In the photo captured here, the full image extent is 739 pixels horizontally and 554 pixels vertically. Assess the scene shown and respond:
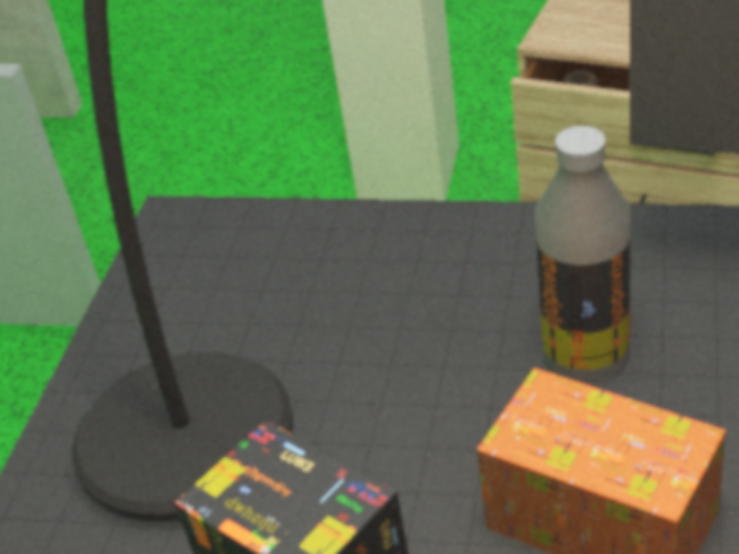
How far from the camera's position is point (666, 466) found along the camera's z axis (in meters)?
0.698

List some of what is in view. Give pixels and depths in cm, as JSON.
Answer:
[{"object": "bottle", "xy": [583, 263], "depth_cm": 78.7}, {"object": "box", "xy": [601, 481], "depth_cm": 69.6}]

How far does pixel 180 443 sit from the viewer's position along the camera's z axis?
0.844m

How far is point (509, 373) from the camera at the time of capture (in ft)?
2.875

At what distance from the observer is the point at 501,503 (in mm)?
749

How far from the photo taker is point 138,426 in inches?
33.91

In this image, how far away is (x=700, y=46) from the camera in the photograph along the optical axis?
2.563 ft

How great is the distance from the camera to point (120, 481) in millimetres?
826
